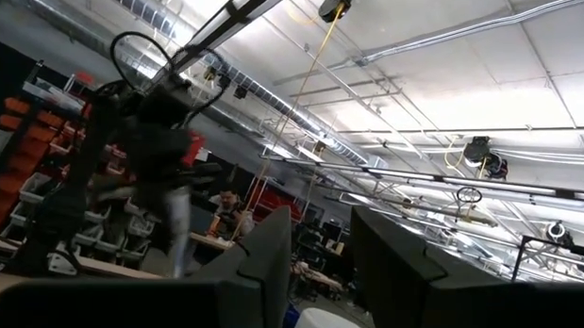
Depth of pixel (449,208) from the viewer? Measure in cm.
I'd say 497.7cm.
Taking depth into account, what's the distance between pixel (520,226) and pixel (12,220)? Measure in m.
5.960m
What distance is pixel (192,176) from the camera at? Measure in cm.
Its depth is about 45.3cm.
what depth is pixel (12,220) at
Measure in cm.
The camera is 185.8cm from pixel (12,220).
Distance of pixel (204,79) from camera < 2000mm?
no
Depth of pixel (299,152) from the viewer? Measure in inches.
222.6in or so.
